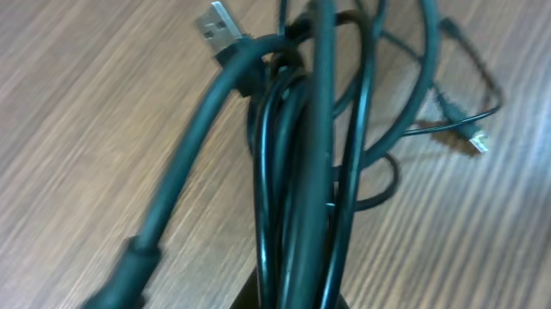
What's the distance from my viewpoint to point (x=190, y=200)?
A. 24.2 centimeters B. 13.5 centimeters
A
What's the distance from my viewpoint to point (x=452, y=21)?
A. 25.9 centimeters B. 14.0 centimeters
A
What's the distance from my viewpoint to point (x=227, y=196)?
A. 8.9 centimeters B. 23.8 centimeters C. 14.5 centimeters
B
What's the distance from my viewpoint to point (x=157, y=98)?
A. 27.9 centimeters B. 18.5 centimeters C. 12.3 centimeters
A
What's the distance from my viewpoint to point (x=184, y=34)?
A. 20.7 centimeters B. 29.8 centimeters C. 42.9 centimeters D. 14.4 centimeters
B
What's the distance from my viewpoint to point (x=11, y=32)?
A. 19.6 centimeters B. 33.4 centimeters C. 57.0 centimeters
B
